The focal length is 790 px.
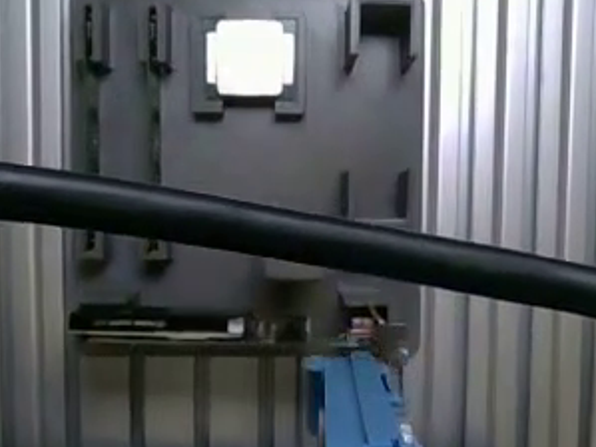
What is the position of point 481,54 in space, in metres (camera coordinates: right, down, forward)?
(0.110, -0.100, 0.480)

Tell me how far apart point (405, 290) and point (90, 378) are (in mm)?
198

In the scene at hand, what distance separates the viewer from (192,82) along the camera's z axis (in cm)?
46.2

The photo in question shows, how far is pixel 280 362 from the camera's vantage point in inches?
18.70

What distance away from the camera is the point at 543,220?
0.48m

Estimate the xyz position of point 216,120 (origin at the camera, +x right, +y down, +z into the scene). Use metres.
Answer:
(-0.048, -0.059, 0.468)

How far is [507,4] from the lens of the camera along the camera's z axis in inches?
18.97

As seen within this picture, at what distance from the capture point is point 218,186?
0.47 metres

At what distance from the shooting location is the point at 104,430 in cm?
46.9

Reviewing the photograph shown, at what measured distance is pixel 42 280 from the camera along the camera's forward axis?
1.545 ft

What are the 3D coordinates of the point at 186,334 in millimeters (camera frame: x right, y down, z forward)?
(-56, 56, 393)

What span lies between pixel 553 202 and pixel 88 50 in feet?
0.94

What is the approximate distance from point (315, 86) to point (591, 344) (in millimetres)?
230

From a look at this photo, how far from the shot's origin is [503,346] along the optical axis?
1.566 feet

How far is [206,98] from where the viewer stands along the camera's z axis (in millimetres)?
459

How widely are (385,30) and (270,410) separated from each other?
0.773ft

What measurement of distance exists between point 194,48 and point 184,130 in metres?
0.05

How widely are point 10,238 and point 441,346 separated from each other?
268mm
